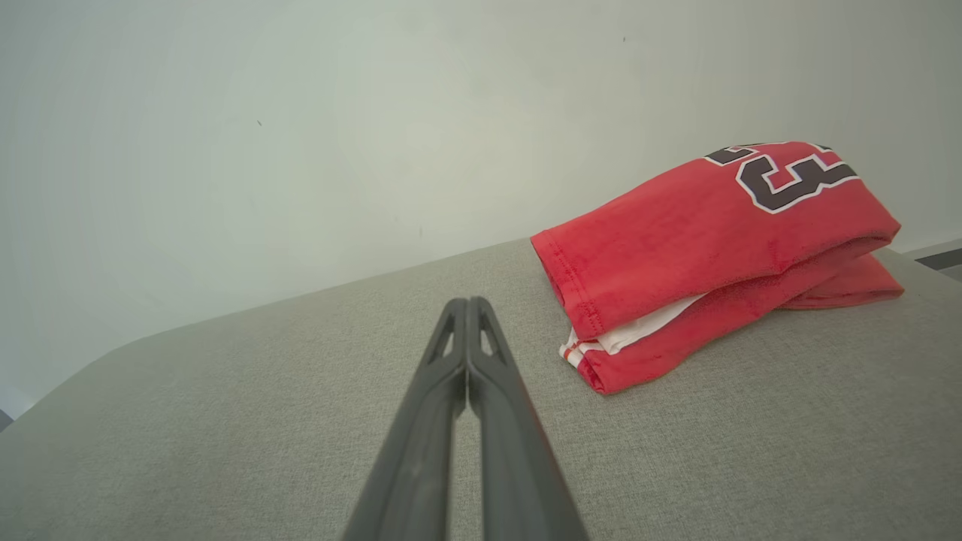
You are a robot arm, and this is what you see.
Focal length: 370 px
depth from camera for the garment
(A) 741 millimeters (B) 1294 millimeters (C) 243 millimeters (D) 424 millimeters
(C) 243 millimeters
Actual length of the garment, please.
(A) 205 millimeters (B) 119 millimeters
(A) 205 millimeters
